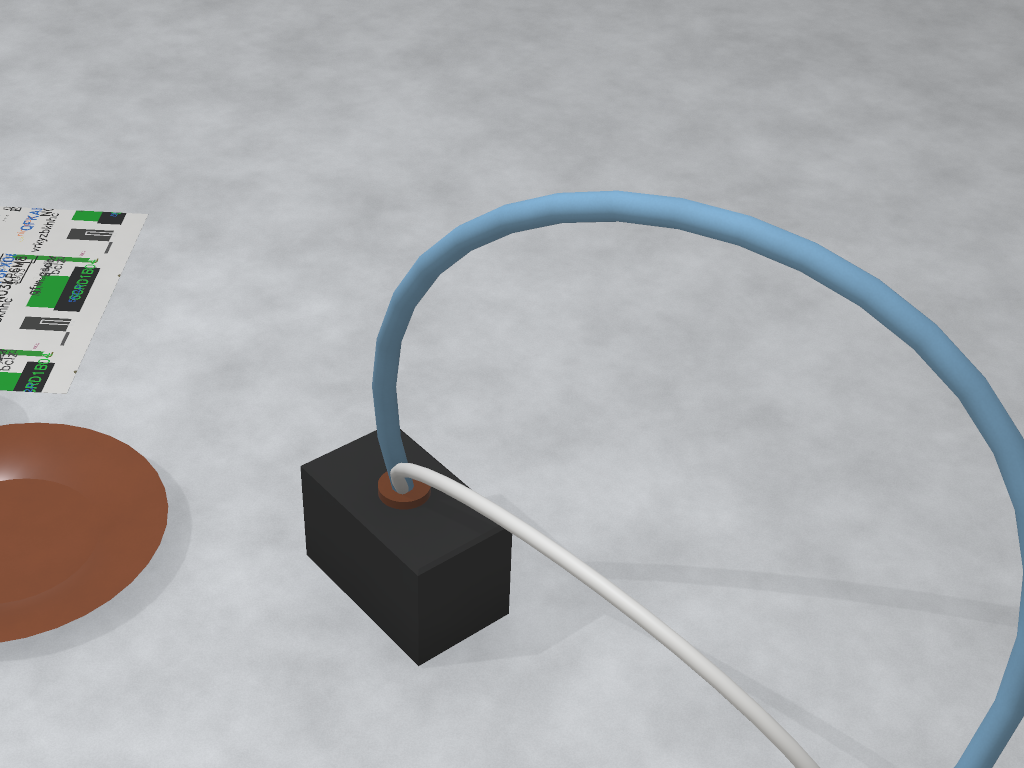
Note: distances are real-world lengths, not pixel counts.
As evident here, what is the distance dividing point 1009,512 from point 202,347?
50.2 centimetres

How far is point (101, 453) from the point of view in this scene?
871mm

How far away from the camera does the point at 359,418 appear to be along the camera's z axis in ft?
3.027

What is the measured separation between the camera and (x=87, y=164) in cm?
115.2

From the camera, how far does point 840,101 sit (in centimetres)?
127.2

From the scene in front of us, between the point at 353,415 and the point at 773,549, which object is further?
the point at 353,415

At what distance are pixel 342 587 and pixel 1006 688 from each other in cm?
37.4

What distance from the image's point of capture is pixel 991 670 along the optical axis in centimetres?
77.8

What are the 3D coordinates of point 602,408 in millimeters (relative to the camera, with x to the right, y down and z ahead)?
(56, 15, 938)

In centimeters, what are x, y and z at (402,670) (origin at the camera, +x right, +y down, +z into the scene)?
(-5.5, 14.4, 76.6)

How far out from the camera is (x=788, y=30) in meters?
1.379

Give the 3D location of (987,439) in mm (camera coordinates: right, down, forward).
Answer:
(158, 18, 508)

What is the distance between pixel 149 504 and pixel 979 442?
19.27 inches

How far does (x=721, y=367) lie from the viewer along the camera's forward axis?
3.198 ft

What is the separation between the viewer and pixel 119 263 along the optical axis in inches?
41.22

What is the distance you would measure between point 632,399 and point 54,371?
35.9 cm

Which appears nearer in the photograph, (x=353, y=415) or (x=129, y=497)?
(x=129, y=497)

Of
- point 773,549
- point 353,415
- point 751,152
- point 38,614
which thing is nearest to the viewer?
point 38,614

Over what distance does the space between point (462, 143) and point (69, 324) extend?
1.166ft

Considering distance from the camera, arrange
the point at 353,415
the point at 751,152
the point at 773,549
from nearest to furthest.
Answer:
the point at 773,549, the point at 353,415, the point at 751,152

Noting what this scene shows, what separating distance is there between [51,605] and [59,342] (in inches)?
9.67

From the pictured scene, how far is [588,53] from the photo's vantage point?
1329 mm
